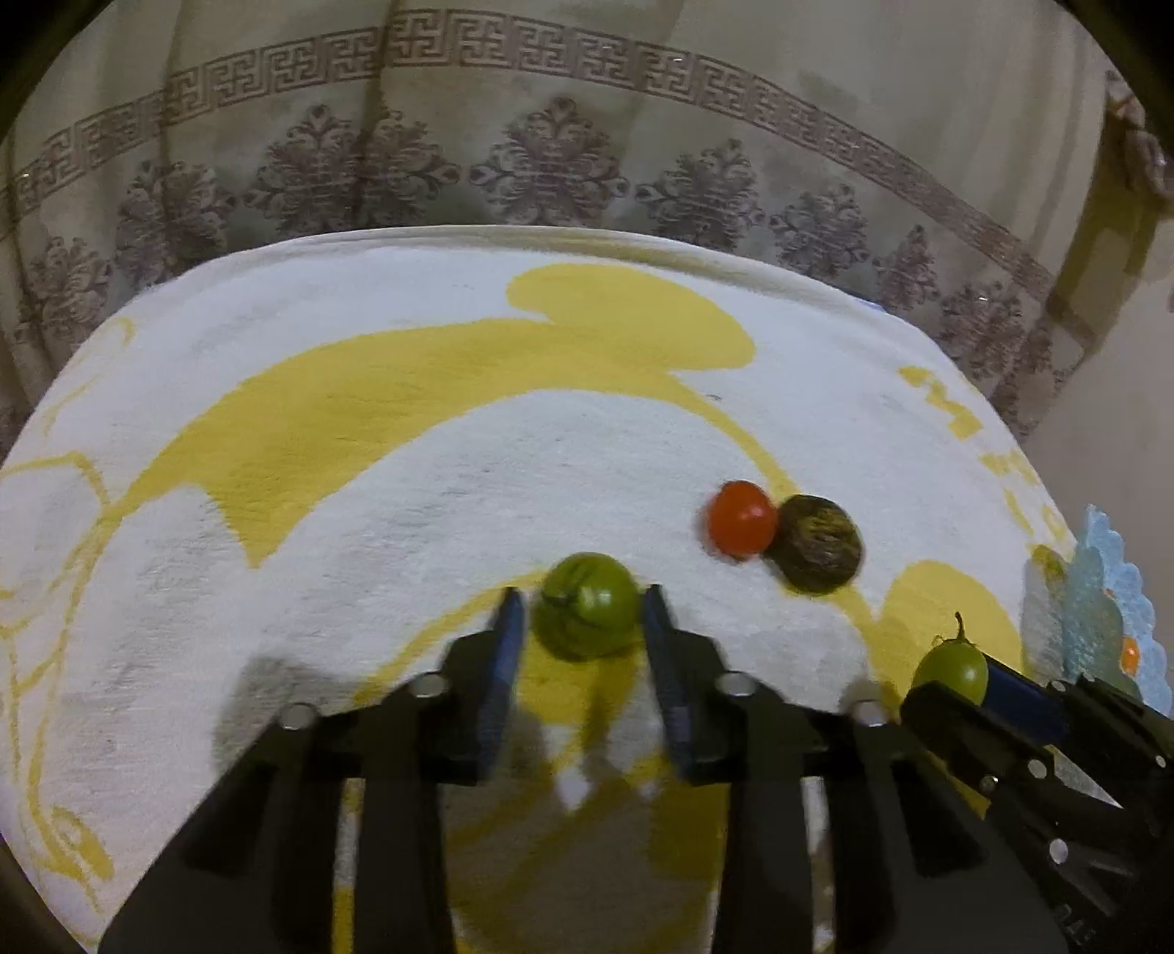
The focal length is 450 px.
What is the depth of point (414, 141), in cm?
25.7
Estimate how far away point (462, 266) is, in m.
0.261
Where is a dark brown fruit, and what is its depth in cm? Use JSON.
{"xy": [817, 548], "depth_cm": 14.6}
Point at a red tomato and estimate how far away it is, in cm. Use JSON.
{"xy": [743, 518], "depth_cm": 14.9}
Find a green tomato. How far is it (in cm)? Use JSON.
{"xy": [588, 601], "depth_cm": 11.4}
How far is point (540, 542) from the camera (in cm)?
14.7
